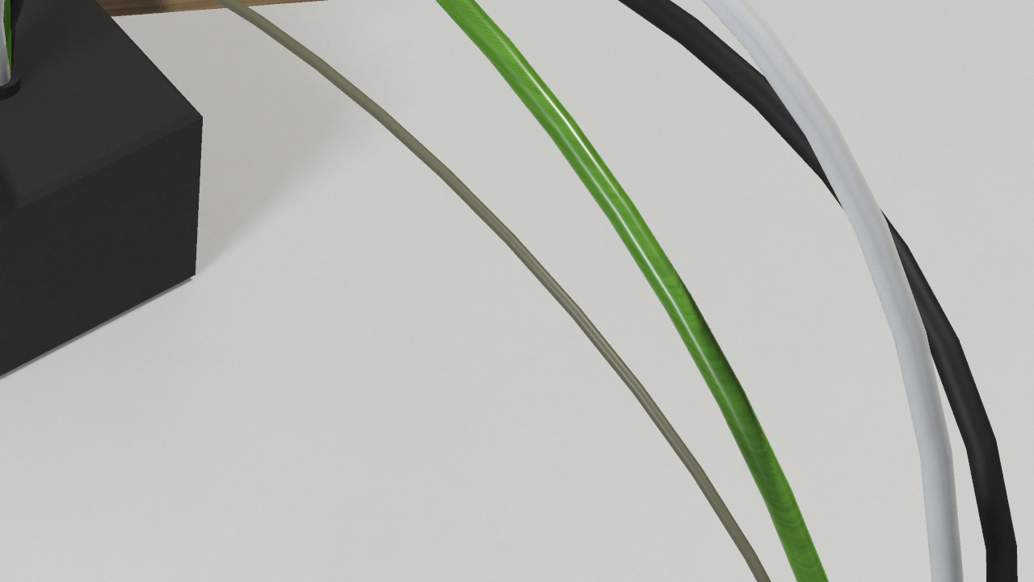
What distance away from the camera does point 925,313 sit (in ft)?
3.630

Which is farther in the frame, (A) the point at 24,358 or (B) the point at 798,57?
(B) the point at 798,57

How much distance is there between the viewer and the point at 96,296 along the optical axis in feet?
4.664

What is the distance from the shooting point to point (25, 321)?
140.6 centimetres

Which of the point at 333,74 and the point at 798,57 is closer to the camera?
the point at 333,74

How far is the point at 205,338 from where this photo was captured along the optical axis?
1436 mm

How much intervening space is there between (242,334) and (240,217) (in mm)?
48

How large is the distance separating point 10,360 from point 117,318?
0.135 feet

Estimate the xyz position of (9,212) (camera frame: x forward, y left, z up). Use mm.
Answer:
(1361, 151, 23)

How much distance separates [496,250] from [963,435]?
0.386m

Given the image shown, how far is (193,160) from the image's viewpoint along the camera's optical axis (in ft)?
4.609

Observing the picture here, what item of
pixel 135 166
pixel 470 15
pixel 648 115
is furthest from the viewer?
pixel 648 115

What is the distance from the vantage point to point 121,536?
1.385 m

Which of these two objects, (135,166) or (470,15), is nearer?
(470,15)

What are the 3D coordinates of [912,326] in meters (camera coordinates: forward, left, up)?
(1.062, -0.092, -0.008)

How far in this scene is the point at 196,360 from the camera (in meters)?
1.430

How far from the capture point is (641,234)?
1155mm

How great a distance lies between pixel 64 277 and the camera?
55.24 inches

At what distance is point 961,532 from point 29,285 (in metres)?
0.296

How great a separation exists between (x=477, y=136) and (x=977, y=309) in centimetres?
17.3

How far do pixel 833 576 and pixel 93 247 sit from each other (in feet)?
0.811

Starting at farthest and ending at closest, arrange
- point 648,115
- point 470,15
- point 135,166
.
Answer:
point 648,115
point 135,166
point 470,15

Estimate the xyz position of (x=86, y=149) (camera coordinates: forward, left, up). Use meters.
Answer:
(1.377, 0.129, 0.043)
